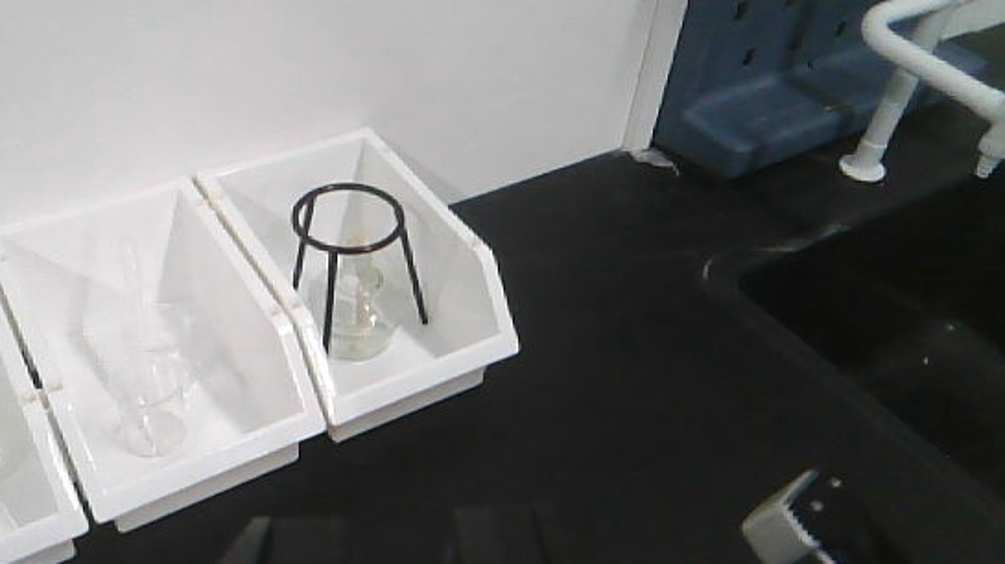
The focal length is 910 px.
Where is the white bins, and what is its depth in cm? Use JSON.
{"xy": [177, 338], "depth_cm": 71.9}
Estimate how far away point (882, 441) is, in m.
0.683
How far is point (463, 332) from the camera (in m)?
0.693
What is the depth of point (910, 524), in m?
0.633
